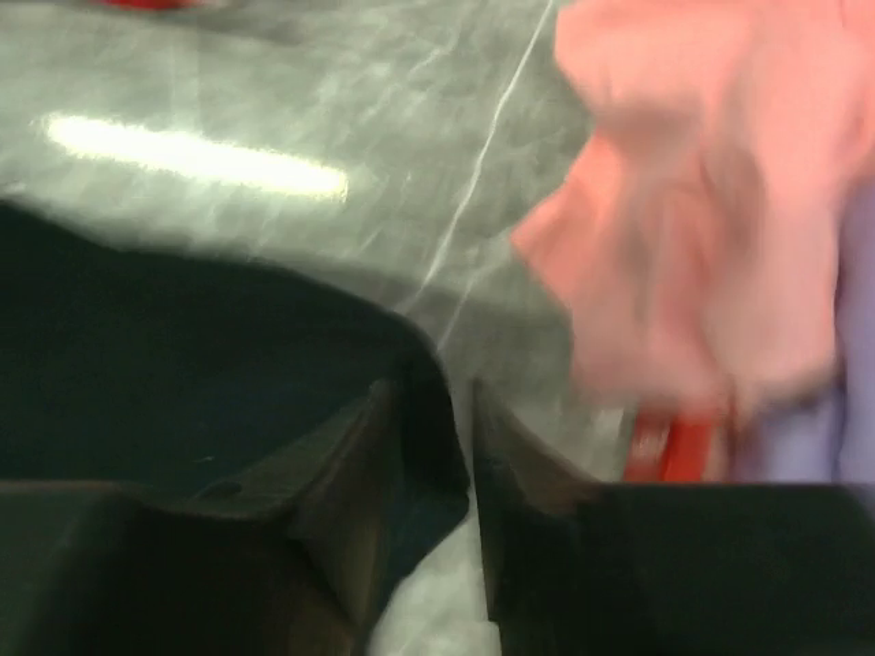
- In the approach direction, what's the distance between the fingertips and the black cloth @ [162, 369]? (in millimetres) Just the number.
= 65
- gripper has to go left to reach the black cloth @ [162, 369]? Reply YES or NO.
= YES
